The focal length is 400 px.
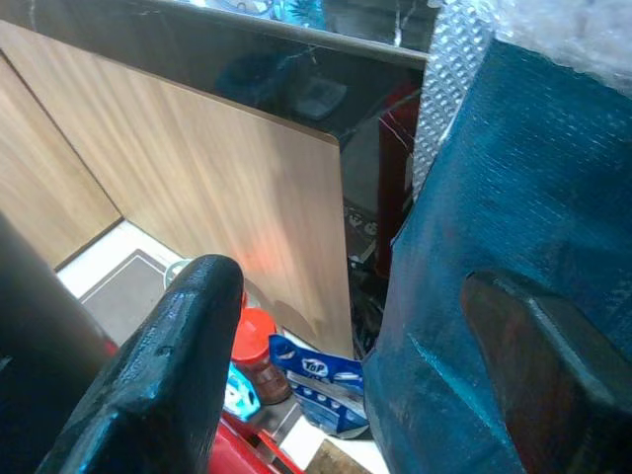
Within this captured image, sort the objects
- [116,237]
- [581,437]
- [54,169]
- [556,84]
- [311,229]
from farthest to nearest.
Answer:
[116,237] → [54,169] → [311,229] → [556,84] → [581,437]

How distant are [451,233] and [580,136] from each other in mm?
97

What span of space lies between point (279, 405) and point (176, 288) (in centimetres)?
95.5

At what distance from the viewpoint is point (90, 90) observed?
735 mm

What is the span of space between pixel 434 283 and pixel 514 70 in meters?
0.148

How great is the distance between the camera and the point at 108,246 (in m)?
1.307

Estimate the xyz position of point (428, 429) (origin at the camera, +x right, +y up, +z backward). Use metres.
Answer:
(0.090, -0.166, -0.332)

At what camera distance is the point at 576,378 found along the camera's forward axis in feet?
0.200

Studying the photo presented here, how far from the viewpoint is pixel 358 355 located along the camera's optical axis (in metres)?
0.830

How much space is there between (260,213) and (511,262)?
1.569 ft

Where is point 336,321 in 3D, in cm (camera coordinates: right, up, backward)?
(3.0, -17.3, -76.0)

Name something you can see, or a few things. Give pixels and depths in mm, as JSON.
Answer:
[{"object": "red-lidded jar", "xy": [259, 347], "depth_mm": 771}, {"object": "dark blue covering", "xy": [513, 197], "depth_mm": 176}, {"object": "blue-and-white packet", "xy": [322, 381], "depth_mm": 751}, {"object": "light wooden panel", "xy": [197, 188], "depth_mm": 733}]

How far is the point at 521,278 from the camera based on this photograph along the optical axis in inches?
3.36

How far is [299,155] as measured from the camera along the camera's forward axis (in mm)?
454

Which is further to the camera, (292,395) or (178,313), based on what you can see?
(292,395)

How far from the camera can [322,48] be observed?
313mm

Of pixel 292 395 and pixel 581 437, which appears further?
pixel 292 395

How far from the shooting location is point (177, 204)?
88.5cm
